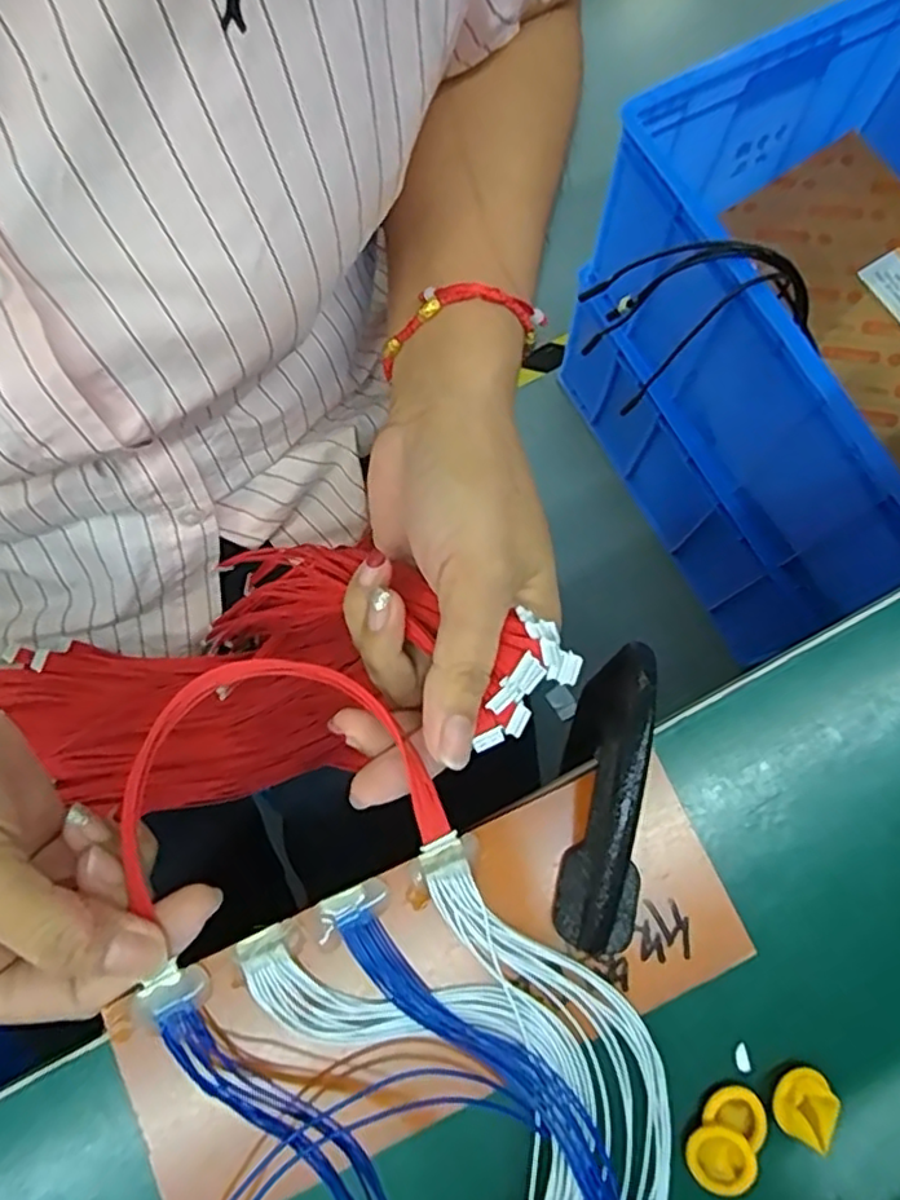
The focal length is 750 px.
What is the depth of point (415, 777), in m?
0.248
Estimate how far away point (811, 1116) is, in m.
0.233
